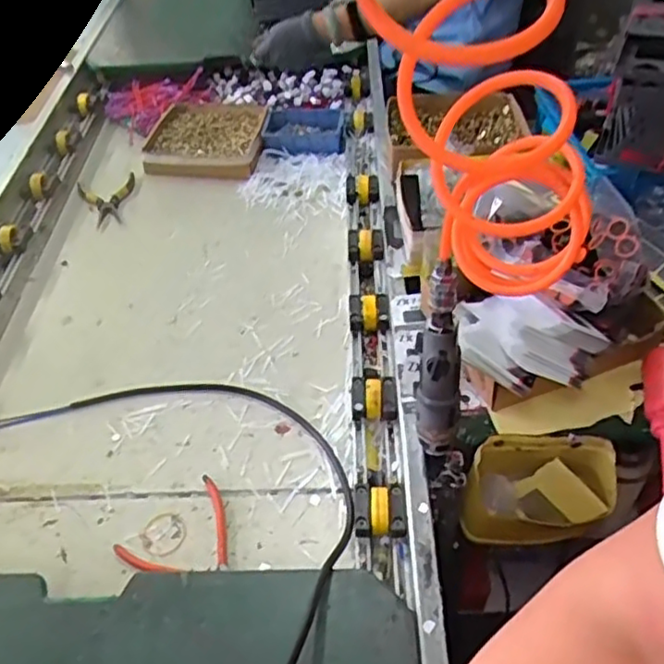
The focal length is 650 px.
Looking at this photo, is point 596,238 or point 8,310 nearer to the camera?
point 596,238

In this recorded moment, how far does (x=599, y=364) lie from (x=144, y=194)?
820 mm

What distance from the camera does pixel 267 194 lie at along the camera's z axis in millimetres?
1139

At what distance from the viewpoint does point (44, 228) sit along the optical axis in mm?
1081

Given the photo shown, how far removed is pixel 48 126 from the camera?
123.6 cm

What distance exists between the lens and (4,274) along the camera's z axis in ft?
3.231

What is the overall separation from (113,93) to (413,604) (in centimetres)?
118.5

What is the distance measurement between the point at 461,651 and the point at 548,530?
0.612 m

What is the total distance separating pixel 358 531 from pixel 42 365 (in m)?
0.510

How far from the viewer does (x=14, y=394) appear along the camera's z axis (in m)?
0.856

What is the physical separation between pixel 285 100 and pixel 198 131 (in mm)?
187

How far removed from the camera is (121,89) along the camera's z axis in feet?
4.430

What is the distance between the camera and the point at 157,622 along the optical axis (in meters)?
0.572

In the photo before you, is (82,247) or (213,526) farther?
(82,247)

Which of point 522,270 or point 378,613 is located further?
point 378,613

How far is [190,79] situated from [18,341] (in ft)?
2.247

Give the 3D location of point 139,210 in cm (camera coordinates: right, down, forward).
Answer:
(-33.4, -21.1, 113.0)

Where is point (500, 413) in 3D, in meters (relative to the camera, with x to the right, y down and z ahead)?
(0.178, 0.086, 0.688)

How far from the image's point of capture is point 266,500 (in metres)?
0.731

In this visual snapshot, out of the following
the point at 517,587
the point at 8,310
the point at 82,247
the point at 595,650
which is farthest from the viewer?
the point at 517,587

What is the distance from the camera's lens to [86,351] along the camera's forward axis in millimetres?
906

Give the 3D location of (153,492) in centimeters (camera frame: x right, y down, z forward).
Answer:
(-20.3, 18.3, 74.4)

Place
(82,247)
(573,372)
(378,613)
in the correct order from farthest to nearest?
(82,247), (573,372), (378,613)
